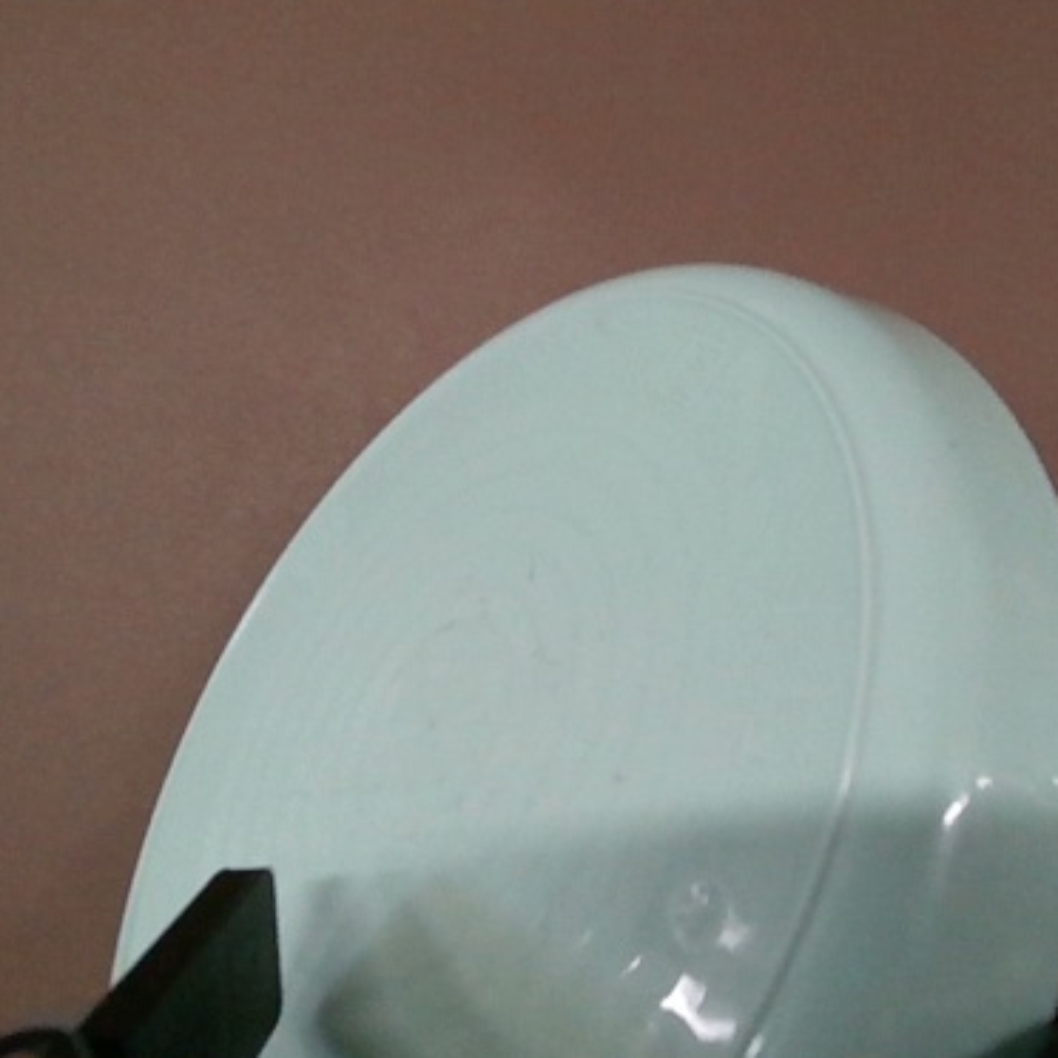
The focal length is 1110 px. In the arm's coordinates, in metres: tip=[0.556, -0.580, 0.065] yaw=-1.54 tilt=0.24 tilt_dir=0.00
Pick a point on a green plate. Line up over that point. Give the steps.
Green plate: pixel (638, 689)
Spot straight below the gripper: (602, 889)
Error right in the picture ≈ 0.007 m
Error up in the picture ≈ 0.031 m
Picture right, in the arm's axes = (cos(yaw), sin(yaw)) = (cos(-1.54), sin(-1.54)) = (0.031, -1.000)
Picture up, in the arm's axes = (-sin(yaw), cos(yaw)) = (1.000, 0.031)
Move = error right × picture right + error up × picture up = 0.007 × (0.031, -1.000) + 0.031 × (1.000, 0.031) = (0.031, -0.006) m
New position = tip + move = (0.556, -0.580) + (0.031, -0.006) = (0.587, -0.586) m
Length of the move = √(0.031² + (-0.006)²) = 0.032 m
Lined up already (within 0.02 m)? 0.032 ≥ 0.02, so no
